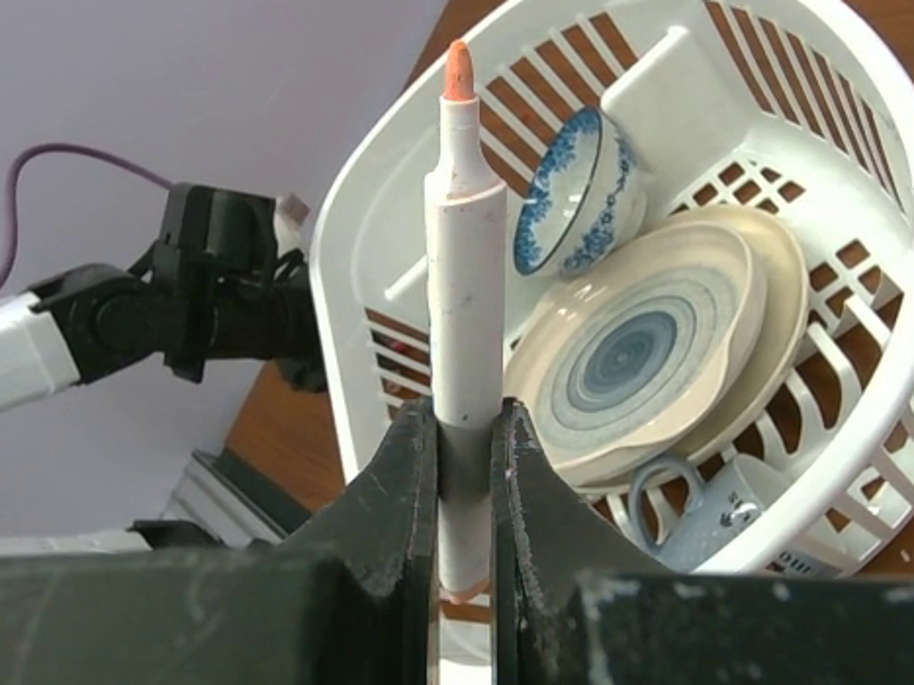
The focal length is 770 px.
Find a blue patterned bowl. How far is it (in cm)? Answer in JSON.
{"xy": [582, 212], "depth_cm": 45.7}
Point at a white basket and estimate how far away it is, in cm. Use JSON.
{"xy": [803, 124], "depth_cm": 46.4}
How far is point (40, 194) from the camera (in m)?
0.72
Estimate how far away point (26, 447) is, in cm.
75.6
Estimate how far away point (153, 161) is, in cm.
77.4
